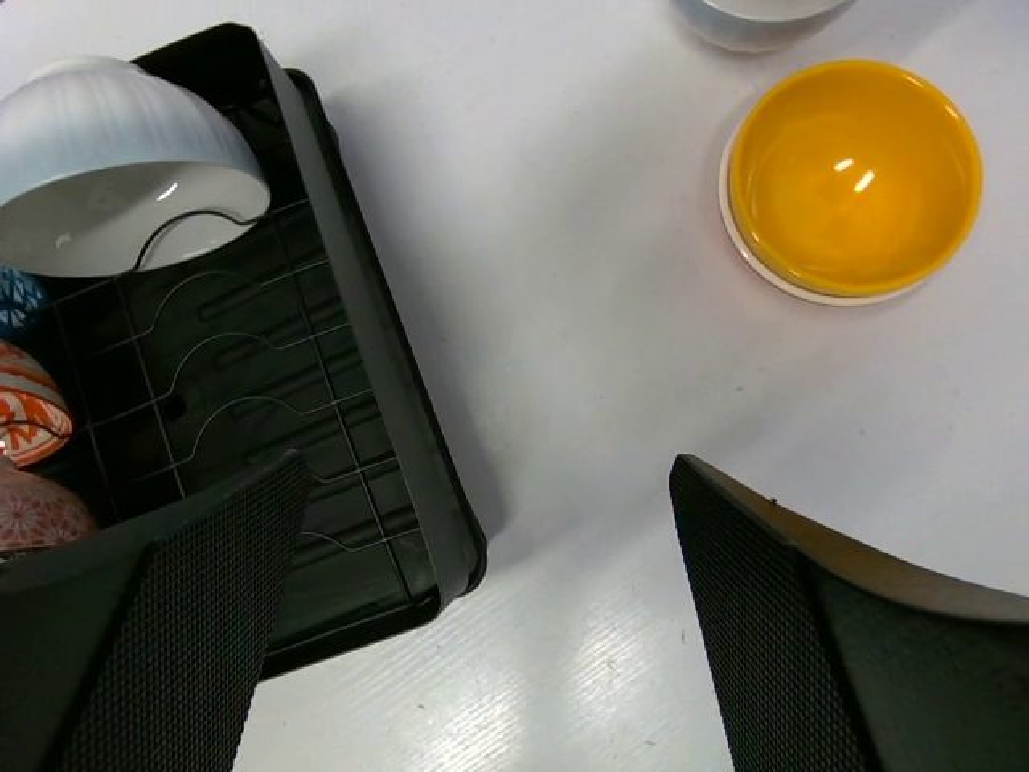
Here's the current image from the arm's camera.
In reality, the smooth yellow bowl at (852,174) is 112 mm wide.
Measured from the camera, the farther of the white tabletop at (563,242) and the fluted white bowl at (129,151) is the white tabletop.
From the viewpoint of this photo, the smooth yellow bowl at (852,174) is 320 mm away.
